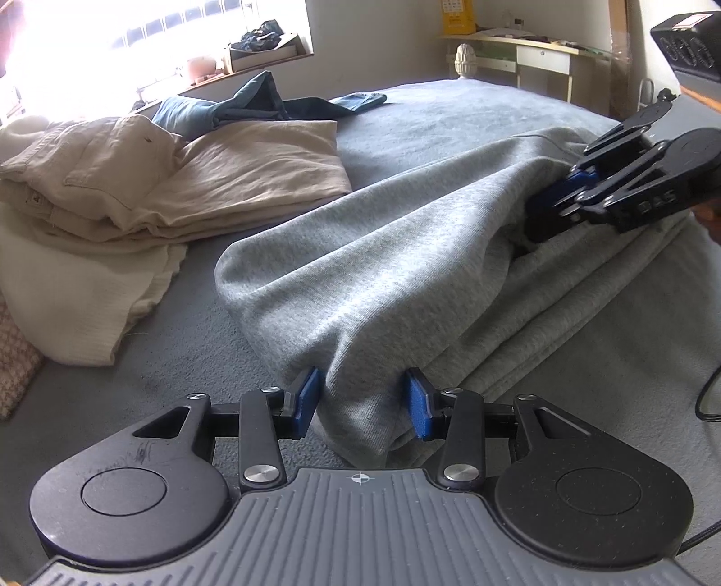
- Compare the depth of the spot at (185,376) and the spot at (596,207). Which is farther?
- The spot at (185,376).
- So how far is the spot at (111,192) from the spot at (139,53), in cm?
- 203.3 centimetres.
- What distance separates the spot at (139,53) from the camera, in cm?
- 131.8 centimetres.
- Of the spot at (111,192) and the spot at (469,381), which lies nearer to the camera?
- The spot at (469,381).
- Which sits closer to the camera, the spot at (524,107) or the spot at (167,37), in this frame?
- The spot at (524,107).
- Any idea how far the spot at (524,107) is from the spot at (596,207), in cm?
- 69.0 centimetres.
